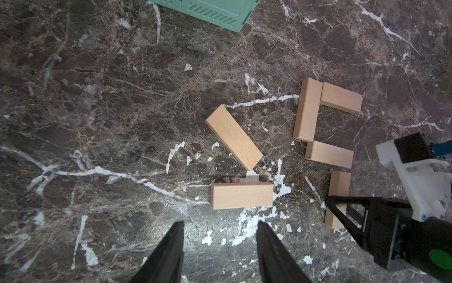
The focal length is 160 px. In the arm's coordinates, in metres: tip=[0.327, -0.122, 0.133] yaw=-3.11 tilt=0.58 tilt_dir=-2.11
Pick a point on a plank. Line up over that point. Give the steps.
Plank: pixel (222, 123)
Going straight down, the gripper lands at: (191, 184)
Offset right in the image ≈ 0.037 m
Offset up in the image ≈ 0.074 m
Image right, in the arm's axes = (cos(yaw), sin(yaw)) = (cos(-3.11), sin(-3.11)) = (-1.000, -0.032)
Image up, in the arm's axes = (-sin(yaw), cos(yaw)) = (0.032, -1.000)
Move = offset right · image right + offset up · image up = 0.037 · (-1.000, -0.032) + 0.074 · (0.032, -1.000) = (-0.035, -0.075) m
Target = tip + move = (0.327, -0.122) + (-0.035, -0.075) = (0.292, -0.197) m
Length of the move = √((-0.035)² + (-0.075)²) = 0.083 m
Already lined up (within 0.02 m)? 0.083 ≥ 0.02, so no
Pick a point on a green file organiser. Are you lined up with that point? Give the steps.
Green file organiser: pixel (228, 14)
Going straight down, the gripper lands at: (191, 184)
Offset right in the image ≈ 0.041 m
Offset up in the image ≈ 0.197 m
Image right, in the arm's axes = (cos(yaw), sin(yaw)) = (cos(-3.11), sin(-3.11)) = (-1.000, -0.032)
Image up, in the arm's axes = (-sin(yaw), cos(yaw)) = (0.032, -1.000)
Move = offset right · image right + offset up · image up = 0.041 · (-1.000, -0.032) + 0.197 · (0.032, -1.000) = (-0.035, -0.198) m
Target = tip + move = (0.327, -0.122) + (-0.035, -0.198) = (0.292, -0.320) m
Length of the move = √((-0.035)² + (-0.198)²) = 0.201 m
Lined up (within 0.02 m)? 0.201 ≥ 0.02, so no
